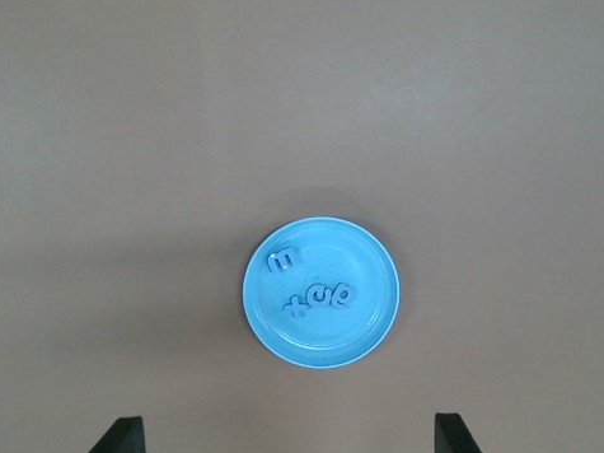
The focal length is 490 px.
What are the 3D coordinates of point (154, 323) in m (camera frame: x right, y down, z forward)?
(-0.195, 0.129, 0.654)

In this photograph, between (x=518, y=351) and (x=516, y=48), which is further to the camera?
(x=518, y=351)

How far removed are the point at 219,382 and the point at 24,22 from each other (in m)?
0.508

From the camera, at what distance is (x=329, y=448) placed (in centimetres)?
67.2

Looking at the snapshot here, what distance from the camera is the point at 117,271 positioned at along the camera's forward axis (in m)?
0.645

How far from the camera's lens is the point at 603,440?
0.662 metres

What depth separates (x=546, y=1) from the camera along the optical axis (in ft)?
1.929

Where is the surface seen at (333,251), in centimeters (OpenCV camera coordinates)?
(4.1, 3.2, 63.0)

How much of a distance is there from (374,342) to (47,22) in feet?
1.839

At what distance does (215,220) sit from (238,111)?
140 mm

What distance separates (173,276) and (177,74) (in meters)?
0.253

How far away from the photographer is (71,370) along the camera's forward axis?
66.5 cm

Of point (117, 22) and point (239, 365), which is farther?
point (239, 365)

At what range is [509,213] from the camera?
2.045ft

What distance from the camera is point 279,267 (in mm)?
633

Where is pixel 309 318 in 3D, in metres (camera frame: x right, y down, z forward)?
(0.010, 0.121, 0.642)

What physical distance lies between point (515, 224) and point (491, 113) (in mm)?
145

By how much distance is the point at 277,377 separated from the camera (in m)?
0.660

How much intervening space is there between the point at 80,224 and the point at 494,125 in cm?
53.8

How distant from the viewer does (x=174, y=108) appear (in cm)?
61.7

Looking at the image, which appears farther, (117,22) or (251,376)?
(251,376)
